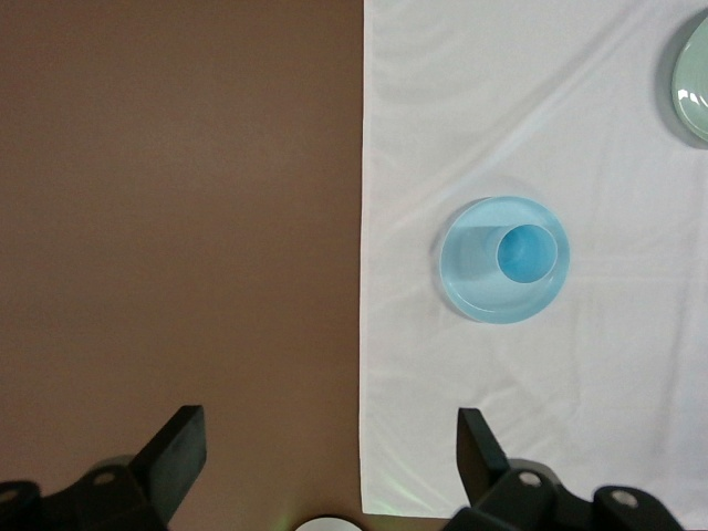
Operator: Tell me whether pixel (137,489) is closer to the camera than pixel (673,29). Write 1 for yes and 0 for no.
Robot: 1
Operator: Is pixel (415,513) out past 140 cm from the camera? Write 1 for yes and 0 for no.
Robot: 0
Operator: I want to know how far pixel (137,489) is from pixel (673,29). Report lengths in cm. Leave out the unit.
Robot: 74.8
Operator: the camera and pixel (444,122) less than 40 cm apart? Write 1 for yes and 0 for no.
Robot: 0
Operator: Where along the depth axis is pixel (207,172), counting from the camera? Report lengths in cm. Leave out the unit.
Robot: 59.8
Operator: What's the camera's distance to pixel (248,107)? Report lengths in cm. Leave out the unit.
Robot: 58.1
